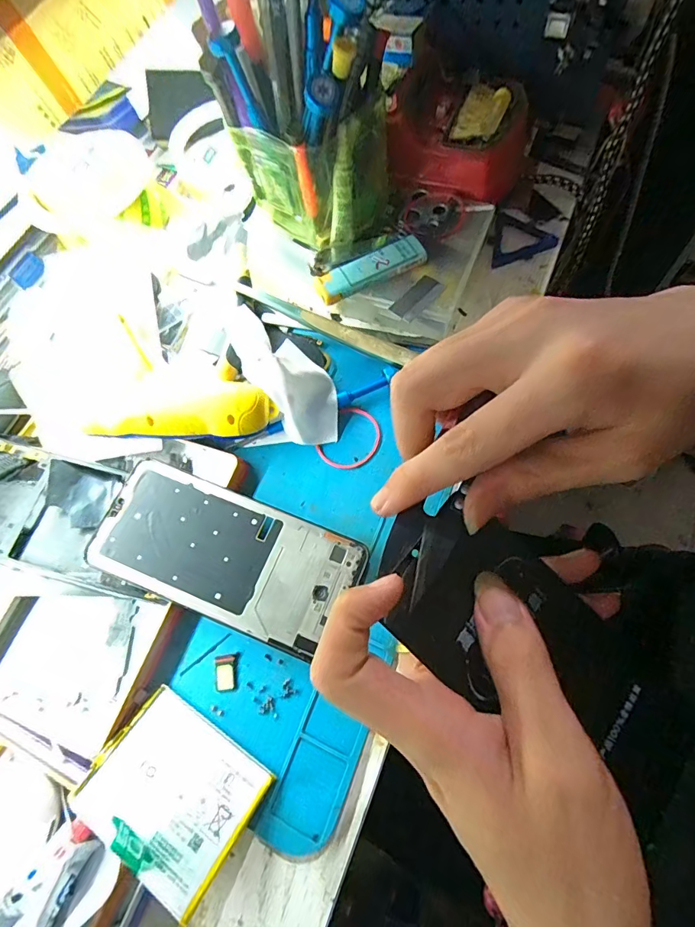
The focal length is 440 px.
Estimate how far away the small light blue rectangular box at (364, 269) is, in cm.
29.5
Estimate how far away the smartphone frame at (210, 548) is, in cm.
25.5
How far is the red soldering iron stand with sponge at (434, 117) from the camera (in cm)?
31.7
